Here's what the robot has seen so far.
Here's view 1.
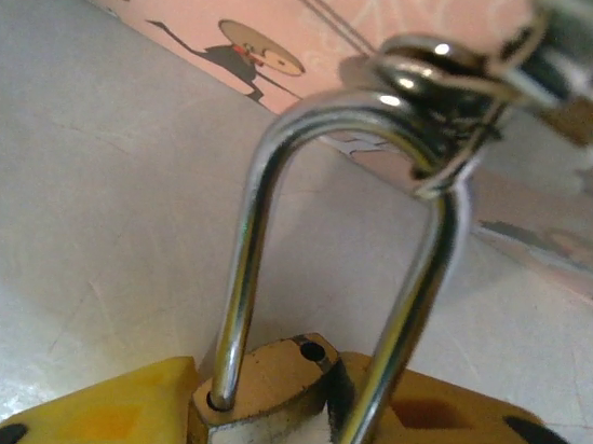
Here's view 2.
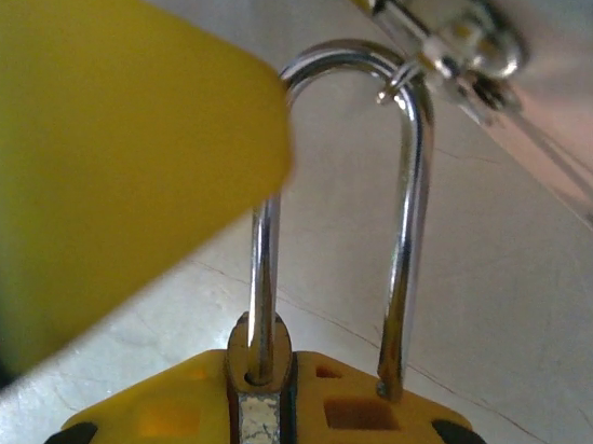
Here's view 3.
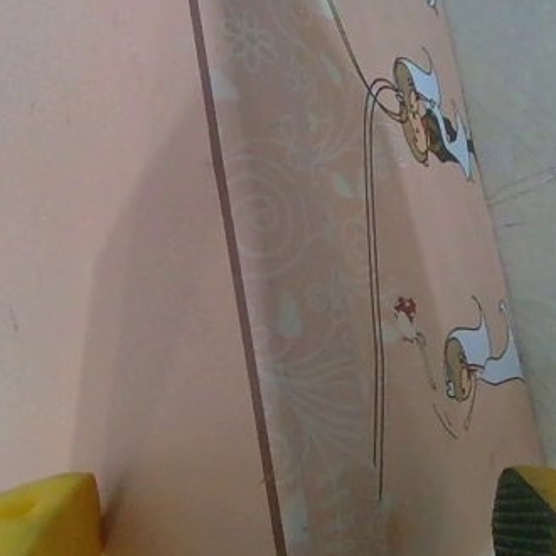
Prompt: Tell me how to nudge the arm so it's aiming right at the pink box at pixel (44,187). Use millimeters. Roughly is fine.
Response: Left: 39mm, up: 37mm

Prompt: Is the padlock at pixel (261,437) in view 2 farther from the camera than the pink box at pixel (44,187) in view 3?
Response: No

